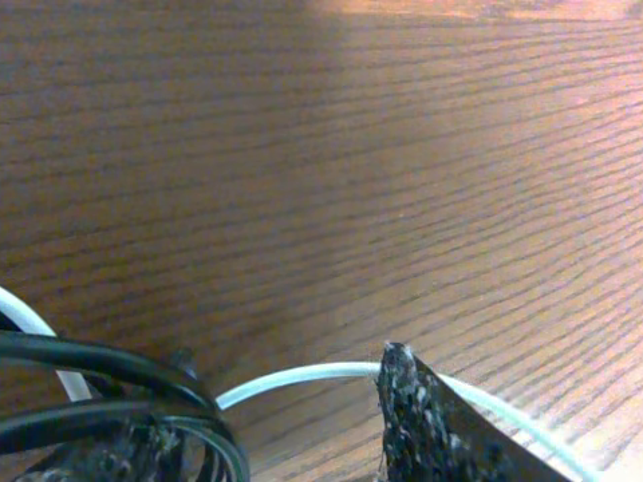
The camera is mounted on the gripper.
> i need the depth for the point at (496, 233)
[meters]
0.146 meters.
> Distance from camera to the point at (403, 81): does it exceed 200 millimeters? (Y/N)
N.
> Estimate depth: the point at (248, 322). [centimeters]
10.4 centimeters.
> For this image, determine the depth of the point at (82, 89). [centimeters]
8.7 centimeters.
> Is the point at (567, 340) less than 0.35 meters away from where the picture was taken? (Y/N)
Y.
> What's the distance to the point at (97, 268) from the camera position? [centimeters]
8.8 centimeters.
